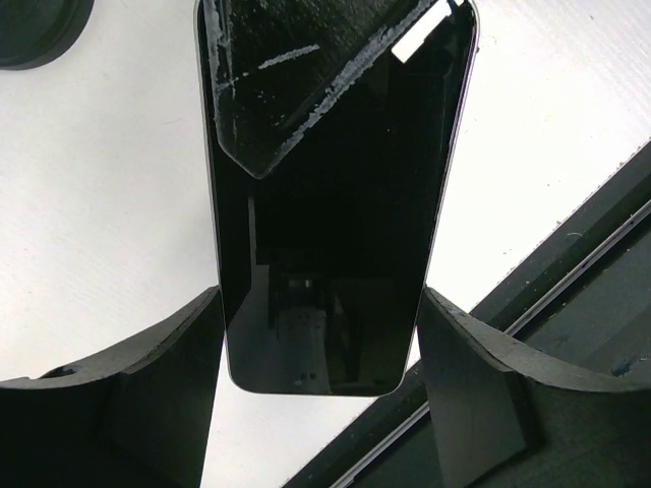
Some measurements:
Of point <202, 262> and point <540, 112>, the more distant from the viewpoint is point <202, 262>.
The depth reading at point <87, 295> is 25.7 cm.
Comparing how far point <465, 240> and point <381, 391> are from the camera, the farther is point <465, 240>.
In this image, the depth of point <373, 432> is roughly 28.0 cm.
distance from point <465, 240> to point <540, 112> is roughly 7.9 cm
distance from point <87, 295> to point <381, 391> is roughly 20.5 cm
